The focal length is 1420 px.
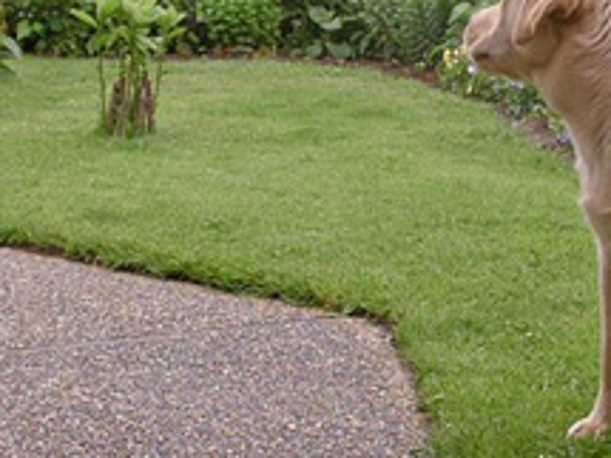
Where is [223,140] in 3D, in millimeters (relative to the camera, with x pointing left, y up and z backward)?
(513, 559, -9092)

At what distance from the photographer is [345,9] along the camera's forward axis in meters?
15.3

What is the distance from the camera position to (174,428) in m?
4.05

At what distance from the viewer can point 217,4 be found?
15.2 metres

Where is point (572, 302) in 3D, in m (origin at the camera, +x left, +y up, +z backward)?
(-0.98, -0.28, -5.19)

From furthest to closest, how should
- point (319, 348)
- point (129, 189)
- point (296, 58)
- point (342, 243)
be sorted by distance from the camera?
point (296, 58), point (129, 189), point (342, 243), point (319, 348)

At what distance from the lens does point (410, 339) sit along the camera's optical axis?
4.73m

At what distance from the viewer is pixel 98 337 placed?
4956 millimetres

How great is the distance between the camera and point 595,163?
3362 mm

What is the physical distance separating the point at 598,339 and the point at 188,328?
1.41 meters

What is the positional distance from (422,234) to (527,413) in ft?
7.80

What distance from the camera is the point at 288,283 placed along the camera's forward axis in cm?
547

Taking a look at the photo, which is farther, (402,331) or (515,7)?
(402,331)

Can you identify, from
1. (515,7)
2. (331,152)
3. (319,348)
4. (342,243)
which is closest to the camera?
(515,7)

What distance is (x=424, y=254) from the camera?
19.3ft

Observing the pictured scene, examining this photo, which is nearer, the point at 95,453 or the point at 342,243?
the point at 95,453

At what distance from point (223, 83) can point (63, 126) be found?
9.37 feet

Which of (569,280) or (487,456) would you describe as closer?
(487,456)

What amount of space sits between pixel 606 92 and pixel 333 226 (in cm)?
320

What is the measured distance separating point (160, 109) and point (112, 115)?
1392 mm

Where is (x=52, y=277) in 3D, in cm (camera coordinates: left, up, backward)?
(99, -19, -581)

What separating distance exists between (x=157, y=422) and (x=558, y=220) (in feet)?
9.76

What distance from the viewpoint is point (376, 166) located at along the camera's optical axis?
811cm
